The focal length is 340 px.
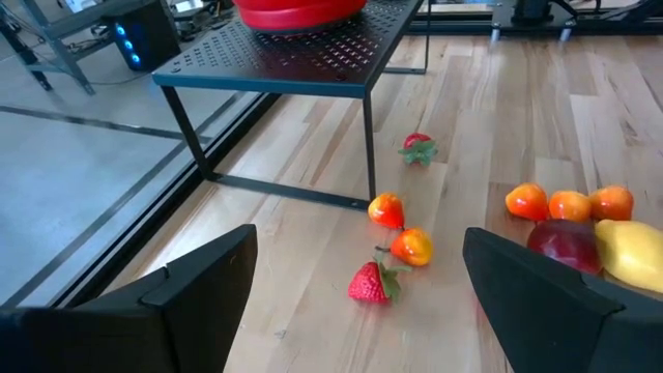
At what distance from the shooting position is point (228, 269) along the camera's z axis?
0.083 meters

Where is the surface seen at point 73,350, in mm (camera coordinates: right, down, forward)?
(-31, 19, 39)

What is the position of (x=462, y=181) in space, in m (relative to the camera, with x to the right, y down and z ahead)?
(0.136, -0.008, 0.354)

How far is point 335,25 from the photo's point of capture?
1.117 feet

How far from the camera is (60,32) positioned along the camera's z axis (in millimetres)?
2536

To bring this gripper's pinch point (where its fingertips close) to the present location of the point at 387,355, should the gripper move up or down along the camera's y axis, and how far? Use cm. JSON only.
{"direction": "down", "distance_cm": 10.0}

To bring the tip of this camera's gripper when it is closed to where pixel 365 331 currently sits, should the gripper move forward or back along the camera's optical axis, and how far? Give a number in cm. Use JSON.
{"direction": "forward", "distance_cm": 14.3}

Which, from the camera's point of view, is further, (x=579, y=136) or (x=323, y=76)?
(x=579, y=136)

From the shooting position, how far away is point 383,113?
47.1 cm

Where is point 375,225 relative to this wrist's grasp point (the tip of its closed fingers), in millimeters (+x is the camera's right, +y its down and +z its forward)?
(31, 16, 217)

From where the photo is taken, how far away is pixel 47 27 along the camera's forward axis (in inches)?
96.61

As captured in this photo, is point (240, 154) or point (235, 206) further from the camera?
point (240, 154)

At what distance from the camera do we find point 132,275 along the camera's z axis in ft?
1.051

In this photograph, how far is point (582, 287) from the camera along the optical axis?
0.067 meters

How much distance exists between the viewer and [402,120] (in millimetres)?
451

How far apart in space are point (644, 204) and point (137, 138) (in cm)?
244.0

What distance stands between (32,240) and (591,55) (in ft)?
7.150

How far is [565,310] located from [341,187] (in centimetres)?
30.9

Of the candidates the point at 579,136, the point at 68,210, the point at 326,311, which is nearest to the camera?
the point at 326,311

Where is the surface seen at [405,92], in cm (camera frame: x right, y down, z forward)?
(10.9, -14.6, 50.6)

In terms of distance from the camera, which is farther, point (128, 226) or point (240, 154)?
point (240, 154)

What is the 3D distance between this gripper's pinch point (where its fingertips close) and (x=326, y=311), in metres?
0.179

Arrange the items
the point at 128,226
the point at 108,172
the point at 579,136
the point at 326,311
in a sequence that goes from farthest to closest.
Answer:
the point at 108,172
the point at 579,136
the point at 128,226
the point at 326,311

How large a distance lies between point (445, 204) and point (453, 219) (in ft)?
0.064

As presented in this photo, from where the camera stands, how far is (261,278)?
29.9 centimetres

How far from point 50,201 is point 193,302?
7.514 feet

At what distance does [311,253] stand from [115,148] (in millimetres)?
2255
